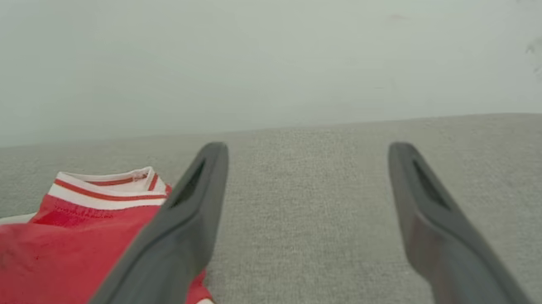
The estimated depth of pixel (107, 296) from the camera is 70 mm.
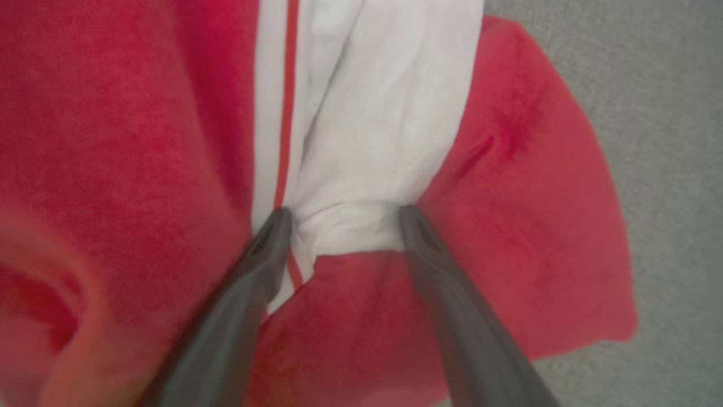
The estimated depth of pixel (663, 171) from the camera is 105 mm.
